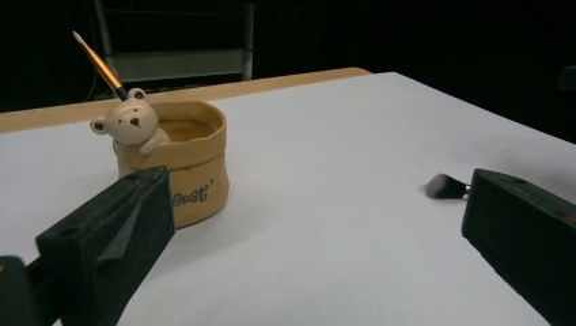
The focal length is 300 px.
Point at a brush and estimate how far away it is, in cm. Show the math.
Location: (444, 188)
Opposite edges: (447, 175), (447, 197)
Apparent size = 197 - 175 = 22 px
Actual size: about 2.2 cm
Distance = focal length * actual size / apparent size = 300 * 2.2 / 22 = 30.0 cm
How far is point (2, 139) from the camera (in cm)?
29.3
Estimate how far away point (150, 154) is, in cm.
18.2
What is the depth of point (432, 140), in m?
0.405
